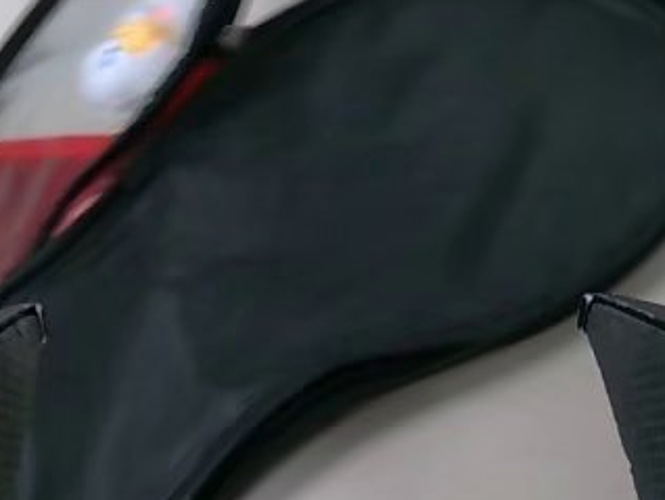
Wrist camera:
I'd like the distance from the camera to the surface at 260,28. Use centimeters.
roughly 31.0 cm
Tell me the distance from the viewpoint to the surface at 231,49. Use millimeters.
roughly 309 mm
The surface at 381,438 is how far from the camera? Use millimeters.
roughly 200 mm
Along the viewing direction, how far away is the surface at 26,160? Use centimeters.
roughly 31.9 cm
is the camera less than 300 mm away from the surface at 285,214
yes
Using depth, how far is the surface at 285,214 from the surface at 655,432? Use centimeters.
roughly 17.1 cm
